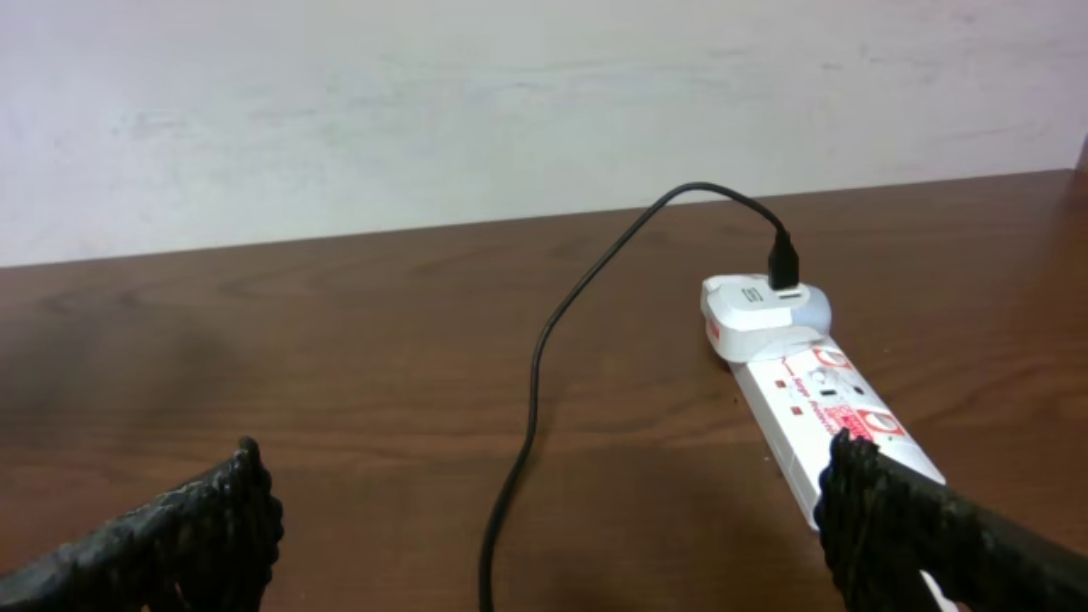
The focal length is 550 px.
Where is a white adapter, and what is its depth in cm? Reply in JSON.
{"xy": [765, 322], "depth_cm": 32.8}
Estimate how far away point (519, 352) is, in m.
0.41
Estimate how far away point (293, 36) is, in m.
0.52
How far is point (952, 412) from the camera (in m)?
0.32
